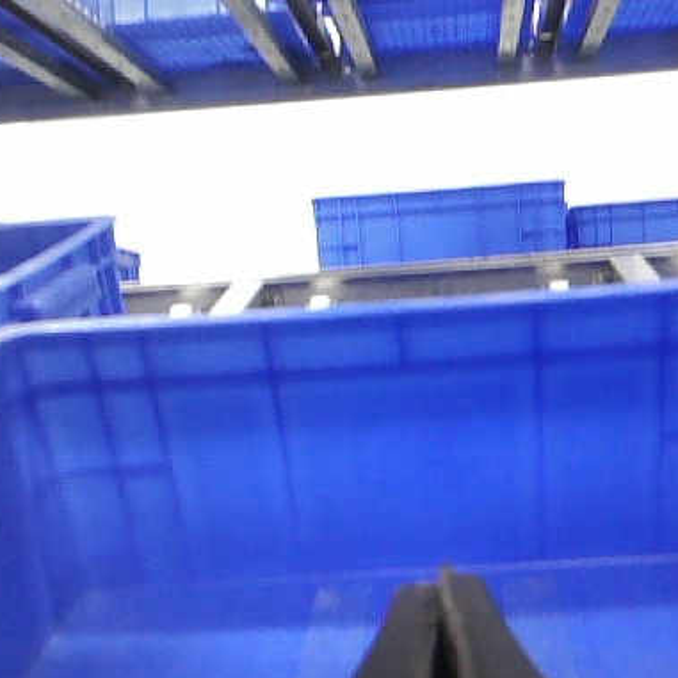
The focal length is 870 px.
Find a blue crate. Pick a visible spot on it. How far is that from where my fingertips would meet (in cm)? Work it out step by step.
Where the fingertips would meet: pixel (445, 647), depth ≈ 11.7 cm
Blue crate: pixel (513, 217), depth ≈ 151.2 cm
Forward = object depth - fingertip depth = 151.2 - 11.7 = 139.5 cm
Right of the fingertips ≈ 15.2 cm
Down from the fingertips ≈ -35.7 cm
Straight-line distance = sqrt(forward^2 + right^2 + down^2) = sqrt(139.5^2 + 15.2^2 + (-35.7)^2) = 144.8 cm
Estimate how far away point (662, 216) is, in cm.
184.2
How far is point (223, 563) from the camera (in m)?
0.505
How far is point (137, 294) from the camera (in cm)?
114.6
